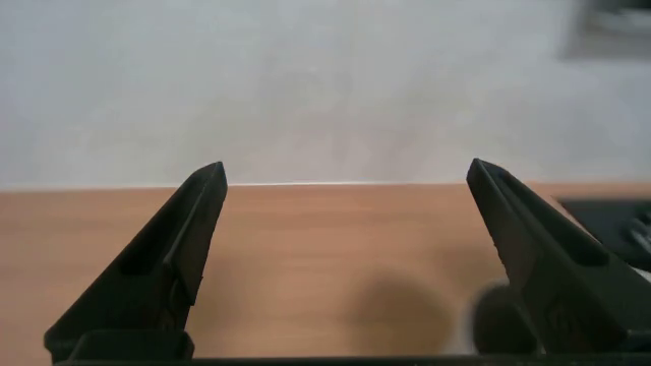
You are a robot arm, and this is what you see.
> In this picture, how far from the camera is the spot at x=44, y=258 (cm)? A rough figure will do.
56 centimeters.
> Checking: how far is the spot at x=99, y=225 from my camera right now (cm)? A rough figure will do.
63 centimeters.
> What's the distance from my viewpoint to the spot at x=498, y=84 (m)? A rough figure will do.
0.69 meters.
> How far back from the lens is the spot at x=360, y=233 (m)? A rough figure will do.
0.68 meters.
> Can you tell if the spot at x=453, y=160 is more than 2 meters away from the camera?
No.
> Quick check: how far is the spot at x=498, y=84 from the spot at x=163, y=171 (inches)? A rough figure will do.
29 inches.
